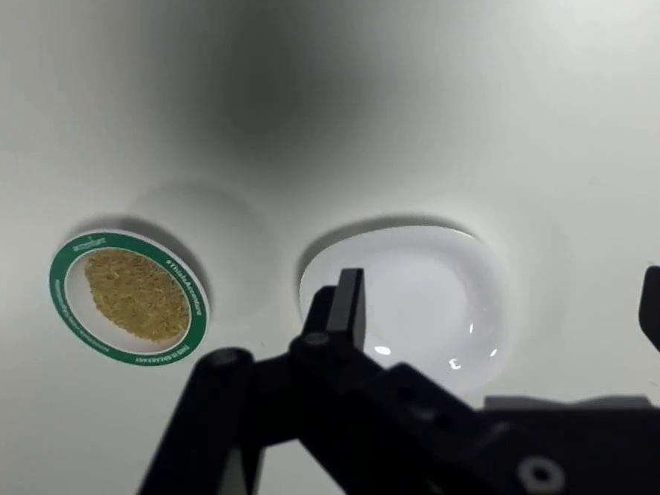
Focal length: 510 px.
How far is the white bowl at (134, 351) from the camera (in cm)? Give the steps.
True span: about 16.0 cm
Opposite edges: (52, 262), (205, 332)
Span in pixels = sqrt((205 - 52)^2 + (332 - 262)^2) = 168 px
Distance from the camera = focal length * true span / span in pixels = 510 * 16.0 / 168 = 48.6 cm
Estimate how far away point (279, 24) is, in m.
0.429
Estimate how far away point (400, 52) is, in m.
0.432
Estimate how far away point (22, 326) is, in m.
0.588
